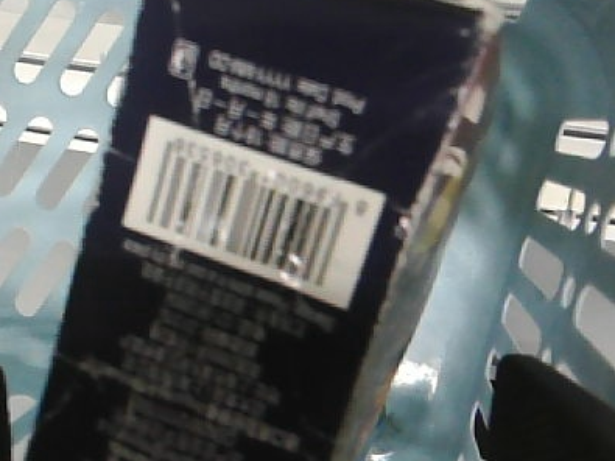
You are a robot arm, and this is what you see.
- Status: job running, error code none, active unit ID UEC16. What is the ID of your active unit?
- The active unit ID is UEC16.
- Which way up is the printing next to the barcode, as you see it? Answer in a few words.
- Upside down
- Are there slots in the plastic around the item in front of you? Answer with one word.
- Yes
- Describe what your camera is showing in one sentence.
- A dark box with a white barcode label and small pale printing sits in a light blue slotted plastic basket.
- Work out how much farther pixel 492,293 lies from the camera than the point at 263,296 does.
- 15.0 cm
